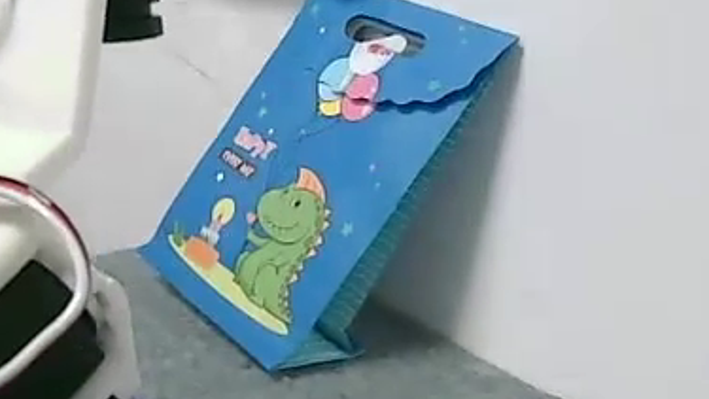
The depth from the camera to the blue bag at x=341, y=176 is 57.4 cm.
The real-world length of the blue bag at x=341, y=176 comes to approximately 25.6 cm.
